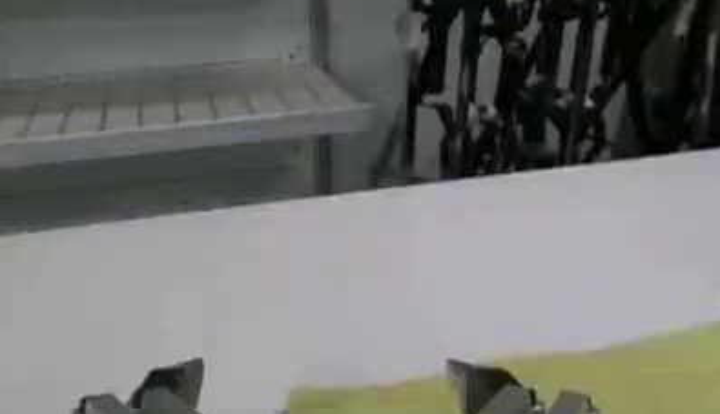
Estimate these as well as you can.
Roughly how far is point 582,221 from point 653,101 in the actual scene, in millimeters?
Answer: 1097
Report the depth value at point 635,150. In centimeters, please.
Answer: 144.3
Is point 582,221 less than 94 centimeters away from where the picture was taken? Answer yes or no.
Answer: Yes
